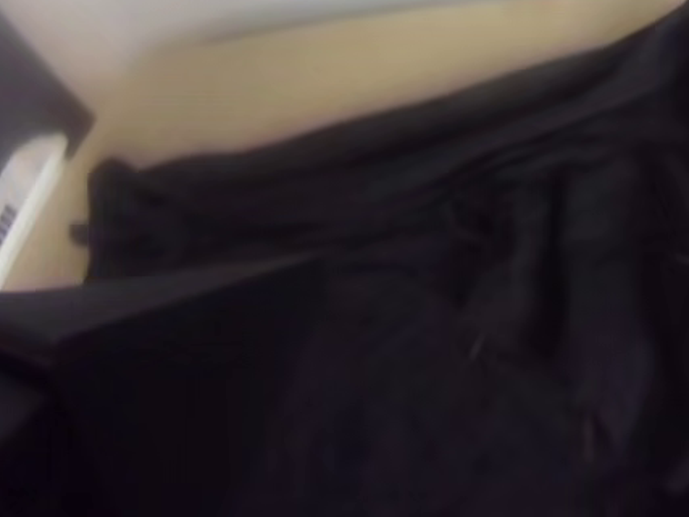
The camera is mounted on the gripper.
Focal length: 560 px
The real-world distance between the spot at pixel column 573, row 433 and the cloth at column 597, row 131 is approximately 0.15 m.
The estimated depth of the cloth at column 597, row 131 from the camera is 0.25 m.
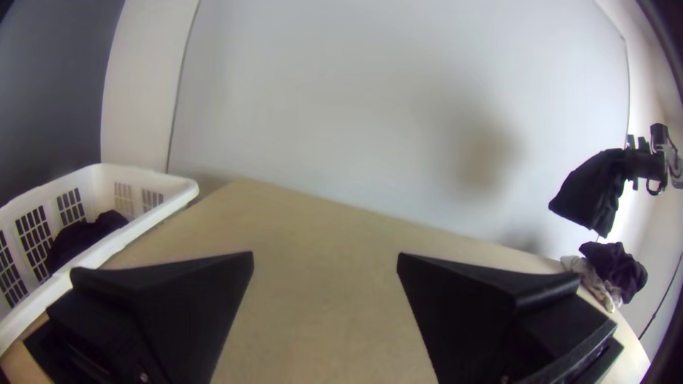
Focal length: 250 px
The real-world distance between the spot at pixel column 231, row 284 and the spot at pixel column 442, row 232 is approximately 0.56 m.
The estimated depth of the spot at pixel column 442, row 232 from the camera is 0.54 m.
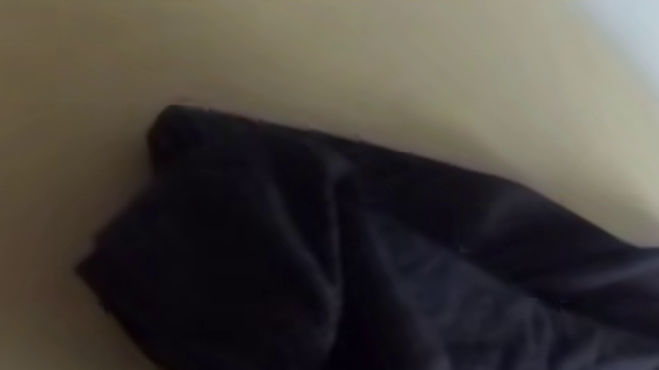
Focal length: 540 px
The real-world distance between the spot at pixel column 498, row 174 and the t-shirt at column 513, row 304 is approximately 0.06 m.
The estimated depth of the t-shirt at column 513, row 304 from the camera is 0.24 m.
